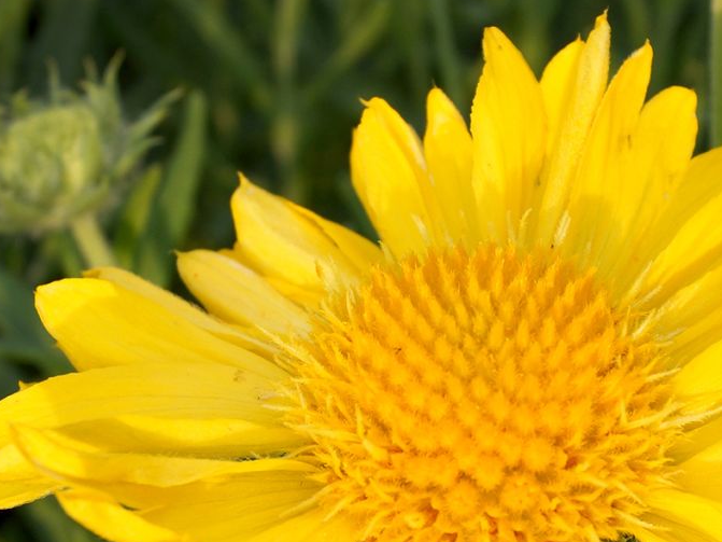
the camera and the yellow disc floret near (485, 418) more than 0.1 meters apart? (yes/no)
Yes
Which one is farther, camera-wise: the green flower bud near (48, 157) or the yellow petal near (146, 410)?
green flower bud
